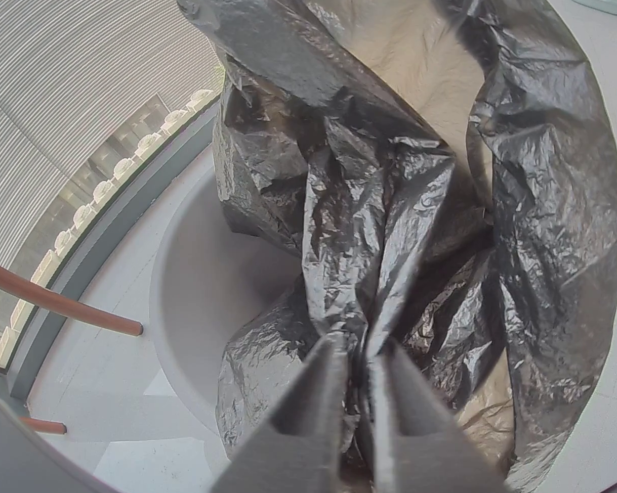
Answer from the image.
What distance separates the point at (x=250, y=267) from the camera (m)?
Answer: It's 0.243 metres away.
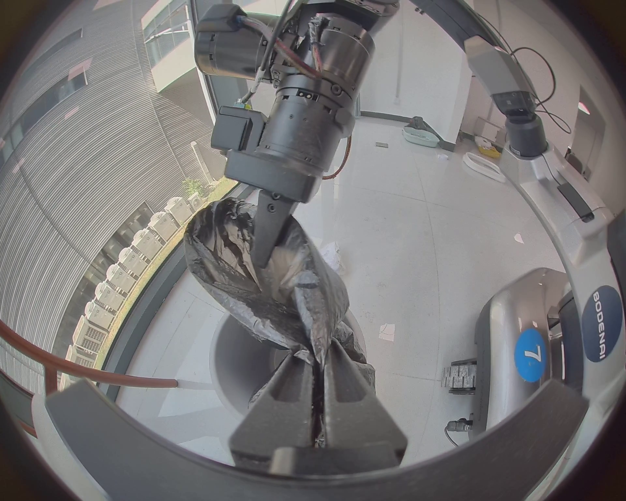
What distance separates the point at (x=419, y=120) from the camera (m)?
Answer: It's 1.516 metres away.
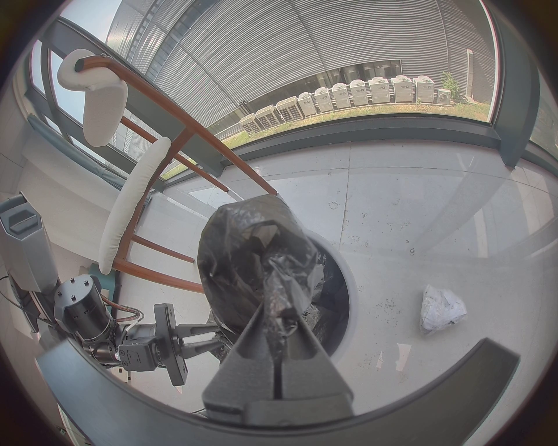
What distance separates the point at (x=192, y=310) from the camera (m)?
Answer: It's 0.604 metres away.
